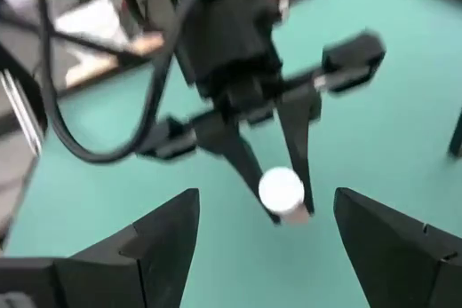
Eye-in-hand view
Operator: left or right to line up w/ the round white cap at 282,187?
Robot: The answer is right.
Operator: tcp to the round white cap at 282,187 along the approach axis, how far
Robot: Still 5.7 cm.
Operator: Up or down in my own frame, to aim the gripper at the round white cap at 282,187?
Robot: It's down.
